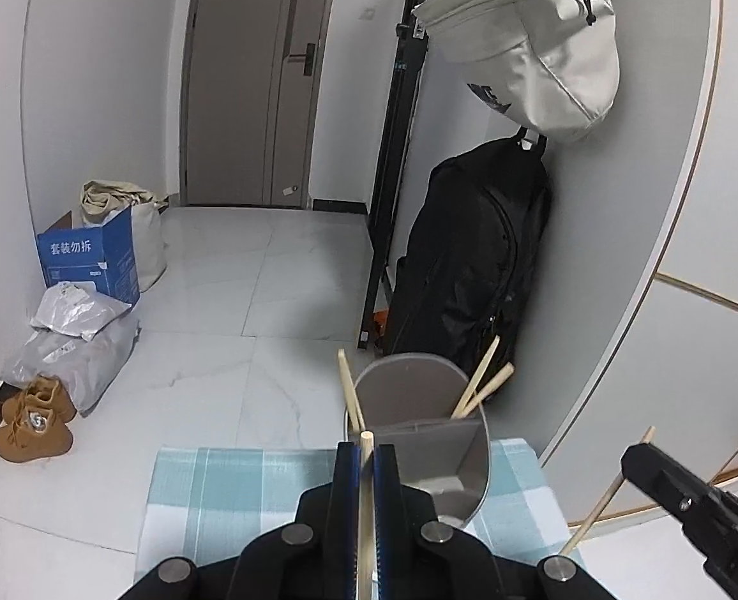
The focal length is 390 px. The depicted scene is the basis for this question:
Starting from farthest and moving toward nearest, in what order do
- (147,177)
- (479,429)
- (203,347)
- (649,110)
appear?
(147,177) > (203,347) > (649,110) > (479,429)

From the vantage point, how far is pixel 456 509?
25.3 cm

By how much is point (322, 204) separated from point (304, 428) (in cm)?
182.6

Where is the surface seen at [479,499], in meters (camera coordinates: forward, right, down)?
(0.254, 0.082, 0.144)

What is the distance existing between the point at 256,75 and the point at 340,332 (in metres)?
1.73

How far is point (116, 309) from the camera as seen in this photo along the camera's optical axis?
106.0 centimetres

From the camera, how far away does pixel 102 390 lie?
900 millimetres

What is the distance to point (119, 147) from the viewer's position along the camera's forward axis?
151.4 centimetres

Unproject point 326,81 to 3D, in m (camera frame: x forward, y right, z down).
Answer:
(2.105, -0.244, -1.329)

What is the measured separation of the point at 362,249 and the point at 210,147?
1214mm

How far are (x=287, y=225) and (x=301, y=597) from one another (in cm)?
225.0

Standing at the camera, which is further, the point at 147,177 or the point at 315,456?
the point at 147,177

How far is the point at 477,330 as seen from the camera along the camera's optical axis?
0.52 metres

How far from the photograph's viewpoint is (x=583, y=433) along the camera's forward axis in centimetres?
46.2

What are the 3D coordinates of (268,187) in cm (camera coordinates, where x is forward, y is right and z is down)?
(242.7, -63.9, -74.3)

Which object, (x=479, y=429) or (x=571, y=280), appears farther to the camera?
(x=571, y=280)

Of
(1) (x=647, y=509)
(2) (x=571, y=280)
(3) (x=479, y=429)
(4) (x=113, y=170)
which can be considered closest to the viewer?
(3) (x=479, y=429)

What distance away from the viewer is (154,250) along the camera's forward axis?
1412 millimetres

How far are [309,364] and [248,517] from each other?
2.831 ft

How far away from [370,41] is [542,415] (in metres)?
2.30

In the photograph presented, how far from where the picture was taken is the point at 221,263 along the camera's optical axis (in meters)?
1.70

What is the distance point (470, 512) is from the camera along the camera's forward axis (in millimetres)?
249

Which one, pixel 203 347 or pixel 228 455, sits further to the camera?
pixel 203 347
